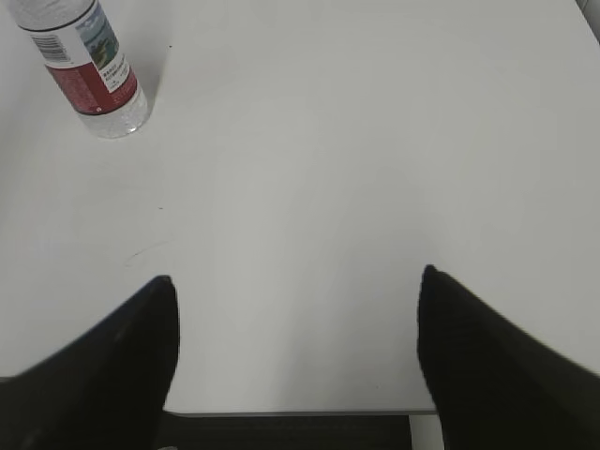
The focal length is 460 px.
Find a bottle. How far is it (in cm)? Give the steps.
Pixel: (89, 66)
Edge pixels: (53, 77), (115, 35)
Span in the image = sqrt((115 - 53)^2 + (77 - 35)^2) = 75 px
True span: about 6.2 cm
Depth = focal length * true span / span in the image = 460 * 6.2 / 75 = 38.0 cm
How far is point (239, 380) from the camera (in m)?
0.324
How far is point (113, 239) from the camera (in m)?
0.395
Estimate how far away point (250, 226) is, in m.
0.392
